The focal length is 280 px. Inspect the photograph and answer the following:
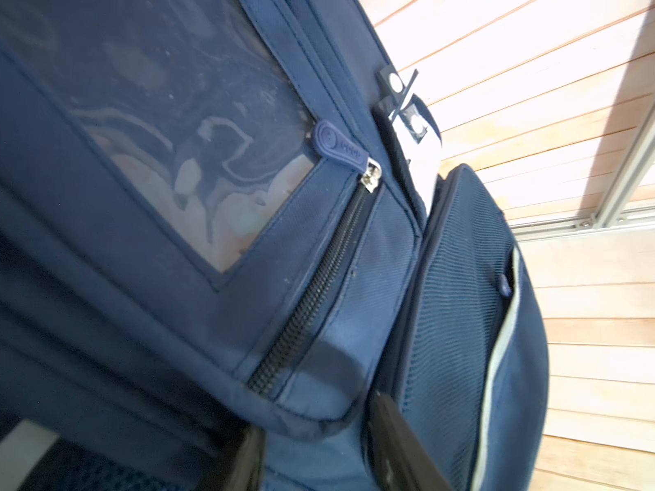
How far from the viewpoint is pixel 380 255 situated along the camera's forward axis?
0.12 metres

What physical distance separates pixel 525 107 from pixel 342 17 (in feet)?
1.41

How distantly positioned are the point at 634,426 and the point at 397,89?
818mm

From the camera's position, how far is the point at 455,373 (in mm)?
155

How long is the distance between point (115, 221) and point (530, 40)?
19.39 inches

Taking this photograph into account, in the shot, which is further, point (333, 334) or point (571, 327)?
point (571, 327)

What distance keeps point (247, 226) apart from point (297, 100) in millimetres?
59

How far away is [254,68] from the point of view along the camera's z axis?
104 mm

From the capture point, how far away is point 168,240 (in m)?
0.07

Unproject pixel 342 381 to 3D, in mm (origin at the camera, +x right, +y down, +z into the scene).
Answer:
(5, 45, 96)

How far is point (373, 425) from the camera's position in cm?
9.1

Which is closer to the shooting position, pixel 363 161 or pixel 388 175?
pixel 363 161

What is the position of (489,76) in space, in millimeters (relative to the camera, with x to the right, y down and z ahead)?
(233, -227, 407)

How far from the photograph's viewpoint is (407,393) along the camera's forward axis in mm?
119

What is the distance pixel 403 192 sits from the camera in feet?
0.51

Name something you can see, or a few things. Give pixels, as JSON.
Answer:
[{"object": "bag", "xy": [148, 298]}]

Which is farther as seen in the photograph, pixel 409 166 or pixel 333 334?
pixel 409 166

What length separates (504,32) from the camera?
1.166 ft
